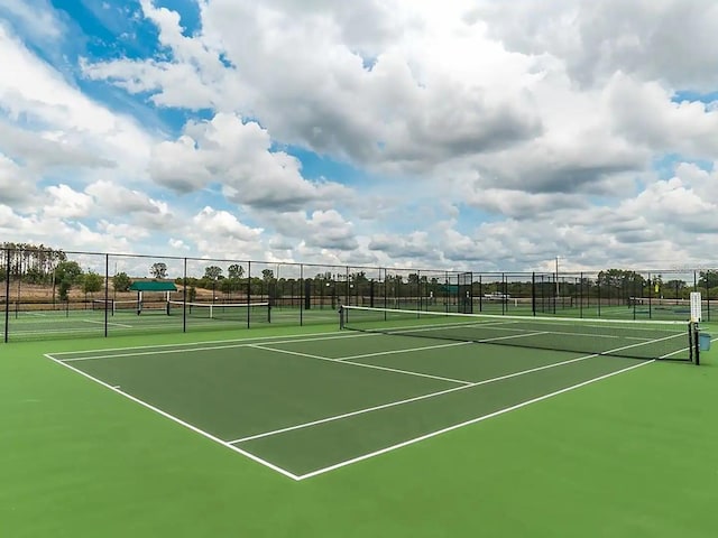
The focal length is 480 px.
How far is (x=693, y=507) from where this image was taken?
3.59 meters

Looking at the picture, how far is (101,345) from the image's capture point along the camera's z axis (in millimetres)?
13898

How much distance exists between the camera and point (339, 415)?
625cm

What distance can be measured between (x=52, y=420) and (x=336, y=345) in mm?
8794

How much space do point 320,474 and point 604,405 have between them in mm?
4721

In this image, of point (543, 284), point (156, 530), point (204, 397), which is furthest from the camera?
point (543, 284)

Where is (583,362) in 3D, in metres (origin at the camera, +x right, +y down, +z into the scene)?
(5.25, 2.19, 11.09)

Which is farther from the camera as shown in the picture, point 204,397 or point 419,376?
point 419,376

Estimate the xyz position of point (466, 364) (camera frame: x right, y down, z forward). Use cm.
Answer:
(240, 215, 1065)

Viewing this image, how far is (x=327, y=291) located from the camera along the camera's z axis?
132ft

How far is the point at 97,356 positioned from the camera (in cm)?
1159

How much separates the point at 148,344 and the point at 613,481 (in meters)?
13.1

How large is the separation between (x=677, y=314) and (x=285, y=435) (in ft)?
106

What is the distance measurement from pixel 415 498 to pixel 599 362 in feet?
29.5

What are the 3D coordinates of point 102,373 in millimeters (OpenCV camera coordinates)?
(-5011, 2051, 9289)

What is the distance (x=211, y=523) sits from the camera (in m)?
3.30

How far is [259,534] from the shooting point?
316 cm

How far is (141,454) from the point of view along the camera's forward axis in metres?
4.71

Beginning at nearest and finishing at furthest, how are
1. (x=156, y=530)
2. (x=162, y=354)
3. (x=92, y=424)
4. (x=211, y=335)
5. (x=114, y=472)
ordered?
1. (x=156, y=530)
2. (x=114, y=472)
3. (x=92, y=424)
4. (x=162, y=354)
5. (x=211, y=335)

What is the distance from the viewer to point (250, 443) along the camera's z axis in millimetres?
5090

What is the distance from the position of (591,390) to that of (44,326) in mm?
21967

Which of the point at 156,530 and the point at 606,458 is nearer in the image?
the point at 156,530

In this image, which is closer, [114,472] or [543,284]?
[114,472]
